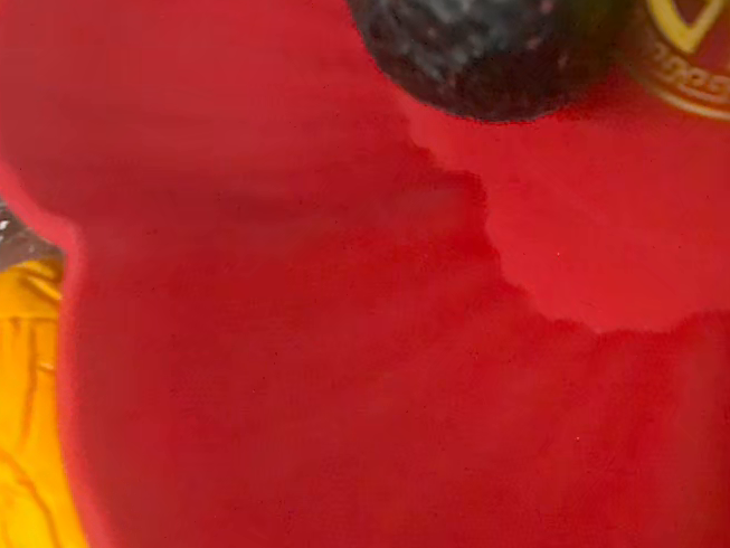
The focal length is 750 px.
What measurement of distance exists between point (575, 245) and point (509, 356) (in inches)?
0.93

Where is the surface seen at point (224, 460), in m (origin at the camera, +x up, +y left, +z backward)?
(-0.022, 0.018, -0.095)

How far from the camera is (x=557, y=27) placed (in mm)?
99

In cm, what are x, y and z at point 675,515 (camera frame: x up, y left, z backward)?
(-2.6, -3.6, -8.6)

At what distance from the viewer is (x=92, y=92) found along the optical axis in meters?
0.134

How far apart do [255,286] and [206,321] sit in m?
0.011

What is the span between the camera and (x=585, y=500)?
3.57 inches

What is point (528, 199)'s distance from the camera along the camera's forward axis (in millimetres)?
135

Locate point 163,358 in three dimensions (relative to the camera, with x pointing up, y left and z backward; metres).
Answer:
(-0.011, 0.028, -0.103)

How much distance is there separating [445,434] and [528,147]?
2.29 inches

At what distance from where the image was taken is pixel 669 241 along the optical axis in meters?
0.122

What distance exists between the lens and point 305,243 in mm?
127

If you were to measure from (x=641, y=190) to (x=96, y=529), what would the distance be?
0.315 feet

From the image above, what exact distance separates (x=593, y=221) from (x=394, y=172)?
0.123 ft

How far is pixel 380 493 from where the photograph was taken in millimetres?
94

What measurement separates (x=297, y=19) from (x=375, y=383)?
3.07 inches

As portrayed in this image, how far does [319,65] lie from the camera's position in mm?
153

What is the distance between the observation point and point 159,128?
0.135m
